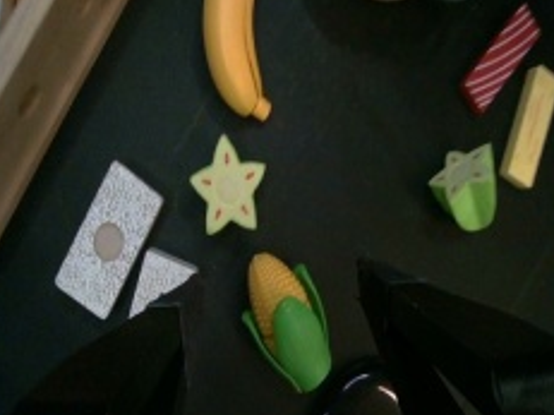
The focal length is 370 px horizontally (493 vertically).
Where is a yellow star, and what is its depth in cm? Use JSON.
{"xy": [224, 183], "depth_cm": 24.3}
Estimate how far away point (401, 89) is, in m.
0.30
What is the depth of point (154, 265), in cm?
24.6
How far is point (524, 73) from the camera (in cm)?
31.9
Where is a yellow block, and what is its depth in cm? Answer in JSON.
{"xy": [531, 125], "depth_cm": 31.2}
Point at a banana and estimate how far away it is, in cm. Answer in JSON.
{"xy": [236, 27], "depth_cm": 24.2}
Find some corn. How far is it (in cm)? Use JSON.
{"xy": [286, 322], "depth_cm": 24.4}
